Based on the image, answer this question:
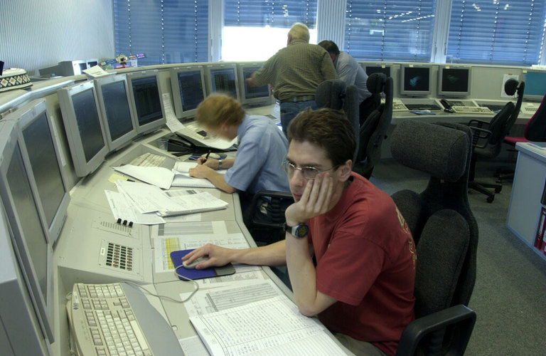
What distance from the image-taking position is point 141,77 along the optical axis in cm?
240

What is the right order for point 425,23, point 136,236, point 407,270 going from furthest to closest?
1. point 425,23
2. point 136,236
3. point 407,270

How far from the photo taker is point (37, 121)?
43.4 inches

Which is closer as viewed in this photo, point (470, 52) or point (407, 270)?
point (407, 270)

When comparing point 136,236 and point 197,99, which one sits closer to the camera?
point 136,236

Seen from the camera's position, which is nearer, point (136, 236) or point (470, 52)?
point (136, 236)

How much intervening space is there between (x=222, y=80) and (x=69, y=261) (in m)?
2.53

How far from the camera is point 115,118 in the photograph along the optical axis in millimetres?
2021

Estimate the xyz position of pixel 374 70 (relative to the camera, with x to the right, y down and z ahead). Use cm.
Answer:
(109, -115, 457)

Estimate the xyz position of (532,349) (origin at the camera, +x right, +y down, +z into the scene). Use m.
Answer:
(1.18, 0.78, 1.93)

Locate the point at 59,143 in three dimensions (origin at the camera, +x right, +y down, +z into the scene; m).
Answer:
(-0.74, -0.12, 1.47)

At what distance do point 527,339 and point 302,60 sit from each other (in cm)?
245

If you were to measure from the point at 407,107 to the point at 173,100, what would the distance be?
259 cm

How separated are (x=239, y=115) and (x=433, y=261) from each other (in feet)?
4.02

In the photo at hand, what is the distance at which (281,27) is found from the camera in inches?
225

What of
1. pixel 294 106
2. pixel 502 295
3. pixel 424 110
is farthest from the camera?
pixel 424 110

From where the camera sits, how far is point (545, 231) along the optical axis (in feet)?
8.50

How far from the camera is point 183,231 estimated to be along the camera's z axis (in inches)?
58.1

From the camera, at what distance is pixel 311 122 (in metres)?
1.09

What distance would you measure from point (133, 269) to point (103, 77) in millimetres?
1074

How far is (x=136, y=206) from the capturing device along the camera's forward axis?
5.20 feet

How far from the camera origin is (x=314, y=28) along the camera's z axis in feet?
18.8

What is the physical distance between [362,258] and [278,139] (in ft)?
3.71
